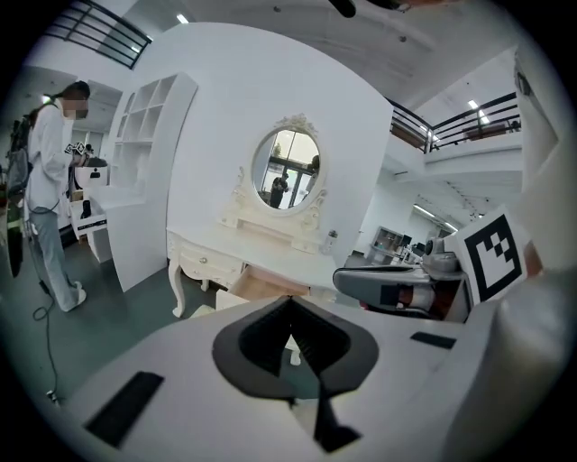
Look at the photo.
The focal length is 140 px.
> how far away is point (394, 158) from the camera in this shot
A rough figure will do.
95 in.
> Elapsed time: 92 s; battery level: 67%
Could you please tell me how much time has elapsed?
The elapsed time is 92 seconds.
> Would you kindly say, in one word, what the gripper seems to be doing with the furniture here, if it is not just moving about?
Unclear
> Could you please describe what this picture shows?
A fisheye view from a gripper's camera shows a white dressing table with an ornate oval mirror and an open drawer, with a white shelf unit and a person standing to the left in a bright indoor space.
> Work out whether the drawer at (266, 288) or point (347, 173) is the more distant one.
Point (347, 173).
